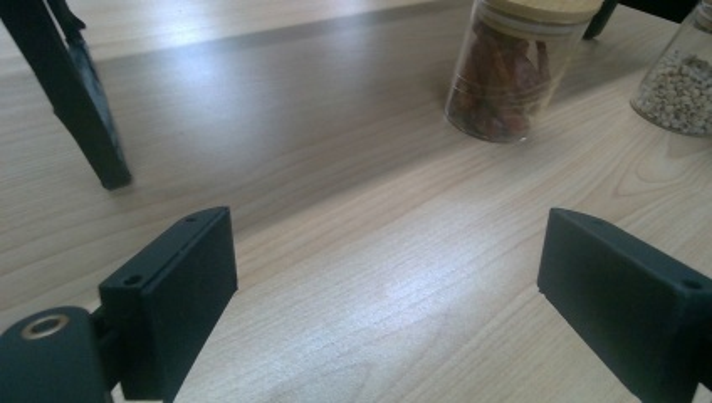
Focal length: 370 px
**Question:** What's the range from the camera to point [335, 88]? Measure in centimetres.
**Answer:** 27.9

**Question:** From the camera's point of view, how much farther is point [209, 195] than point [680, 329]? Measure in centimetres.
**Answer:** 14.0

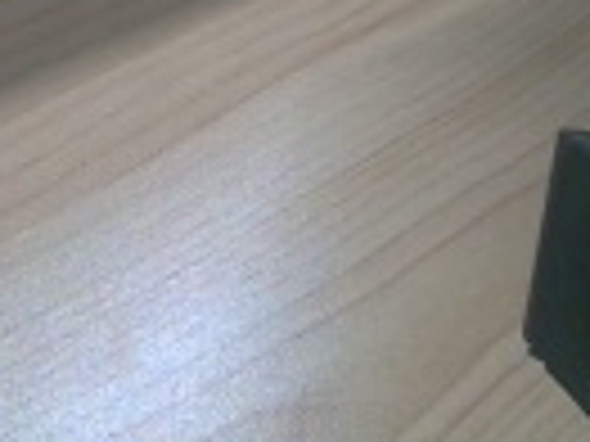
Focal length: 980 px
**Question:** What's the range from the camera to point [281, 110]? Measure in centimetres.
**Answer:** 20.8

**Question:** From the camera's point of view, how much farther is point [20, 281] than point [565, 336]? Measure in centimetres.
**Answer:** 5.9

